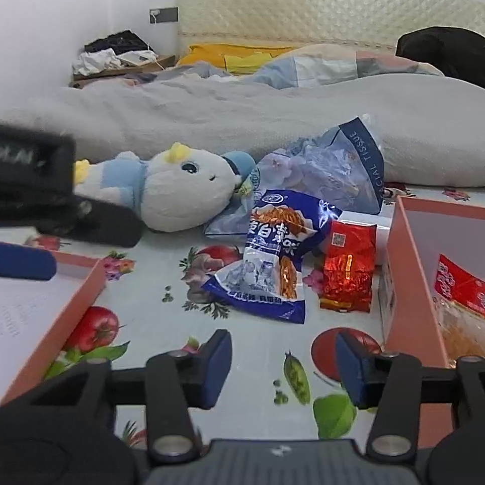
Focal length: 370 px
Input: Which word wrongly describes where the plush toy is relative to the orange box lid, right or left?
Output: Left.
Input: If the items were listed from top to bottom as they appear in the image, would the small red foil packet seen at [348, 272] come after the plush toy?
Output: Yes.
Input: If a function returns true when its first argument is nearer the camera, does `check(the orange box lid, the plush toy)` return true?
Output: Yes.
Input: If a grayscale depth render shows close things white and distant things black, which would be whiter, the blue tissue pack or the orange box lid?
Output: The orange box lid.
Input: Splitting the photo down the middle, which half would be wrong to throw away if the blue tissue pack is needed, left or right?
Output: Right.
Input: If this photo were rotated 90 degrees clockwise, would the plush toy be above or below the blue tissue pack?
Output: Above.
